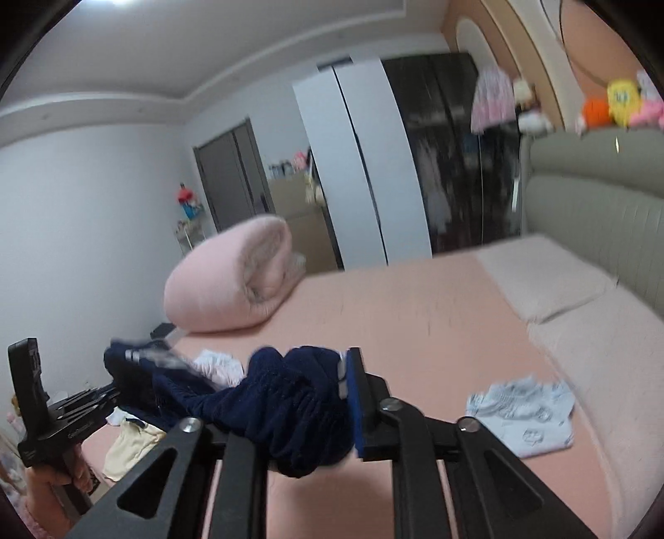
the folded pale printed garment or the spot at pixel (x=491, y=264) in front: The folded pale printed garment.
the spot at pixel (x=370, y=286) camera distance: 45.8 in.
